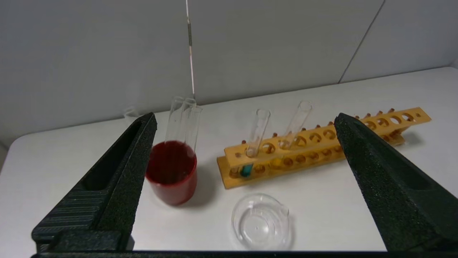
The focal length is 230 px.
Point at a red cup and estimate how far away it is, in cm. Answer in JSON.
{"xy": [170, 171], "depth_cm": 40.9}
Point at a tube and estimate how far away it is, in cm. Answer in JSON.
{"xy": [304, 108], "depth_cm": 30.6}
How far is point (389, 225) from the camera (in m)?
0.08
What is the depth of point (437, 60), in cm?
69.0
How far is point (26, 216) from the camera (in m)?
0.38
